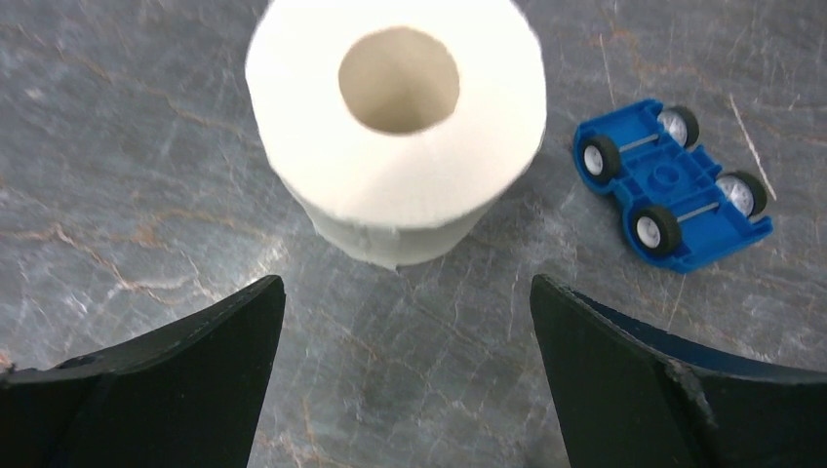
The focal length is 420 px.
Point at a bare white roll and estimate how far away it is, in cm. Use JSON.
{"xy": [397, 85], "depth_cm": 15.7}
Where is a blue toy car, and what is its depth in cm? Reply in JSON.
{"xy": [693, 205], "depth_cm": 21.1}
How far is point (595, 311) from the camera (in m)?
0.11
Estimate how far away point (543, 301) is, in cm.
13.6
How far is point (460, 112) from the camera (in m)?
0.14
